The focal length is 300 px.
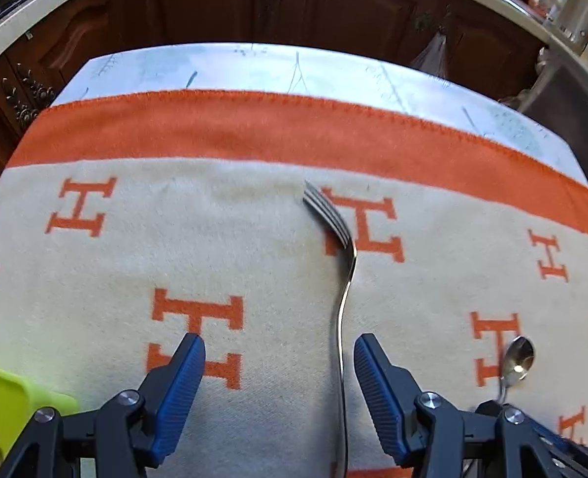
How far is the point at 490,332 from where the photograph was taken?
15.2 cm

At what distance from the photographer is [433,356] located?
142mm

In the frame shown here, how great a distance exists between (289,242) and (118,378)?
0.377 ft

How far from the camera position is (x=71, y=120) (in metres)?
0.197

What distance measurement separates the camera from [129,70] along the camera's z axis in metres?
0.241

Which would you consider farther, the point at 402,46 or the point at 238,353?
the point at 402,46

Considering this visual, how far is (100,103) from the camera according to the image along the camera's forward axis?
0.682ft

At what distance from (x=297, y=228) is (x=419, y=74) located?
266 millimetres

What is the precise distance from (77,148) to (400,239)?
0.785ft

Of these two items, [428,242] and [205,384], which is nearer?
[205,384]

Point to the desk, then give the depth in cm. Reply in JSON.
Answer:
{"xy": [326, 73], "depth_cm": 25.7}

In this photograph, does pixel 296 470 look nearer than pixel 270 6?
Yes

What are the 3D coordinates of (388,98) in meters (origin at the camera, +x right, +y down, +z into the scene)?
(0.088, -0.131, 0.249)

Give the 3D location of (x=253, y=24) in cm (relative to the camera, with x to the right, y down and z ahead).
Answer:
(-8.6, -52.1, 59.3)

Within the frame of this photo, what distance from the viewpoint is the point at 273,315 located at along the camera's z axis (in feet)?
0.471

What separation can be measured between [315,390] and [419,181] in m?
0.153

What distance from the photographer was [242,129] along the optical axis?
20.1 centimetres

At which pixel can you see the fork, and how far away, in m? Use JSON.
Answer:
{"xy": [341, 324], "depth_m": 0.144}

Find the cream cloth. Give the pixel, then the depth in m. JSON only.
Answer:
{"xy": [227, 235], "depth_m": 0.161}

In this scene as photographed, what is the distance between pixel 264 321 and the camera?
0.142 metres
